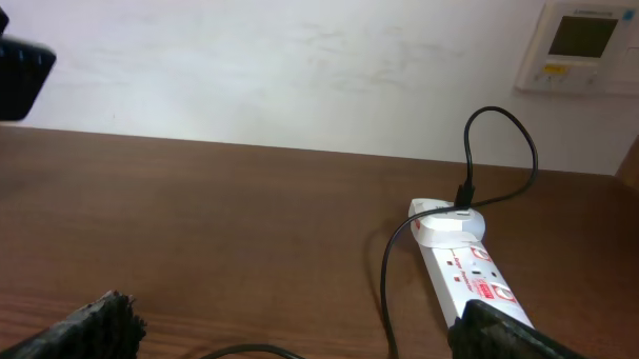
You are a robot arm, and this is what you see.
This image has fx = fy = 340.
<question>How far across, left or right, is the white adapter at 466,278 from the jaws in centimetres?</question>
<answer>Right: 15.7 centimetres</answer>
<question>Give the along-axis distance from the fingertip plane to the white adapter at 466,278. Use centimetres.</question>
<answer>18.6 centimetres</answer>
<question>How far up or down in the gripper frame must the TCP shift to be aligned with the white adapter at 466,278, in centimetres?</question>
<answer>Down: 13.8 centimetres</answer>
